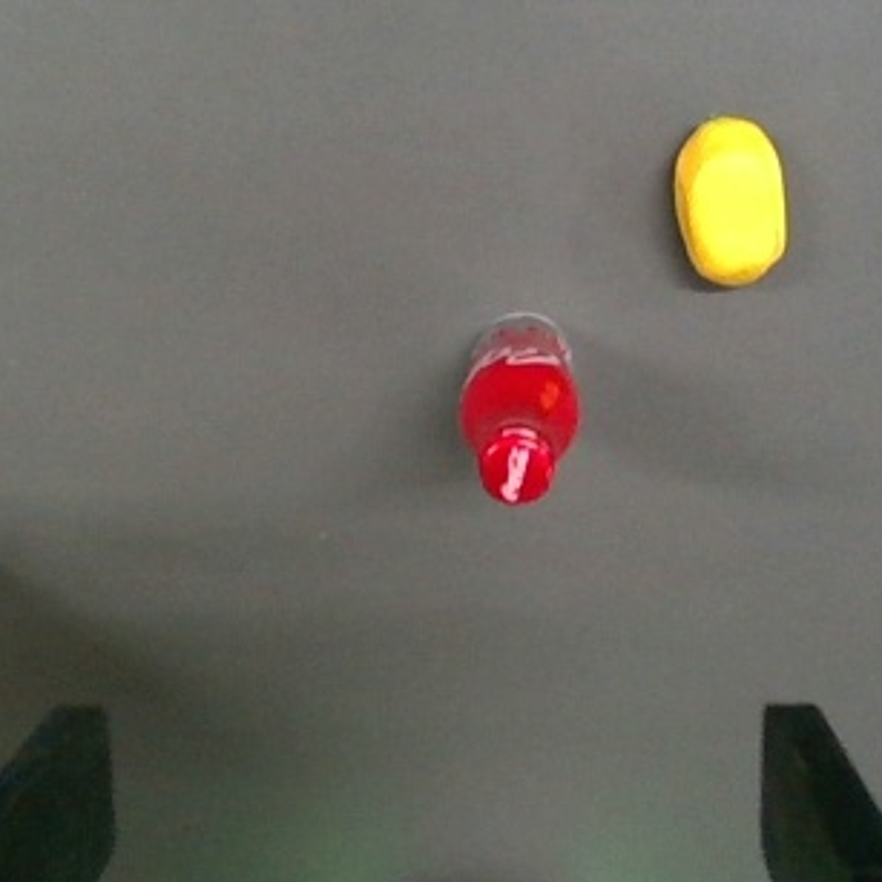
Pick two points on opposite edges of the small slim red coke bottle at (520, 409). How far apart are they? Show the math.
Physical size ≈ 4.9 cm
Edge pixels: (461, 409), (578, 409)
Apparent size = 578 - 461 = 117 px
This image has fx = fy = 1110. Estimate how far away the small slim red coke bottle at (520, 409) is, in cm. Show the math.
Depth = focal length × physical size / apparent size = 1110 × 4.9 / 117 = 46.5 cm
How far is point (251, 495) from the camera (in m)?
0.604
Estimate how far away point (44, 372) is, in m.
0.592
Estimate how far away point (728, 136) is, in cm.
52.7
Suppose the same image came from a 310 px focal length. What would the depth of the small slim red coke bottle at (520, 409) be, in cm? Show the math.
Depth = focal length × physical size / apparent size = 310 × 4.9 / 117 = 13.0 cm
